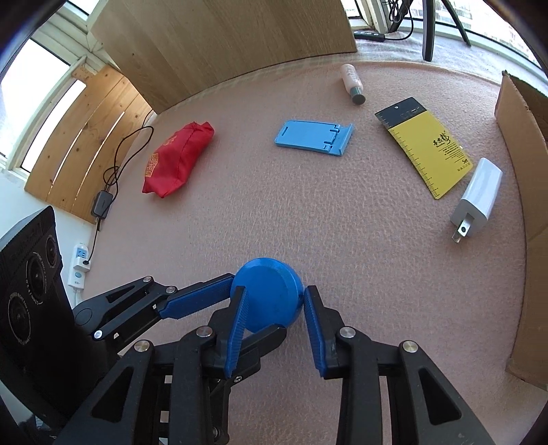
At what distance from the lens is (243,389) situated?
0.145m

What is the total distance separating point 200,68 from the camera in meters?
0.323

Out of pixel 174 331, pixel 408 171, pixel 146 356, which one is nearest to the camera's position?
pixel 146 356

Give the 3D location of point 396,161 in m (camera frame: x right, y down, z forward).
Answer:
(0.102, -0.064, 0.148)

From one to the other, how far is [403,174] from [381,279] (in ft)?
0.284

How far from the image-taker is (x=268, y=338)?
103 mm

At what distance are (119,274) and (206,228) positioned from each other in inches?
8.78

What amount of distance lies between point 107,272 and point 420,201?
0.489 meters

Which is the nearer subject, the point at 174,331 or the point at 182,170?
the point at 174,331

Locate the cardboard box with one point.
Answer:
(523, 136)

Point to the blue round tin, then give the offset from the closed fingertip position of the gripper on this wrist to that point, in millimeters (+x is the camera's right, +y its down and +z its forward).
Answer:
(266, 294), offset (-6, -2, -4)

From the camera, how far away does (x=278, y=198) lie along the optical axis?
7.40 inches

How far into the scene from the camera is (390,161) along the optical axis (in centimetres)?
15.1

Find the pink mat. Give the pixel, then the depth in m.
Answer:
(308,222), 0.168 m

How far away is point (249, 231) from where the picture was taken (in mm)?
191

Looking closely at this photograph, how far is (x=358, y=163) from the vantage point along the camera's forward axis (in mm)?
164

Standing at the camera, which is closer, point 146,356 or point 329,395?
point 146,356

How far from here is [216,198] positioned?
0.738 ft

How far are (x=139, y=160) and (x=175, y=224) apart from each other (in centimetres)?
30.4

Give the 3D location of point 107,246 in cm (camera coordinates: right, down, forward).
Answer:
(-36.2, 1.8, 35.0)
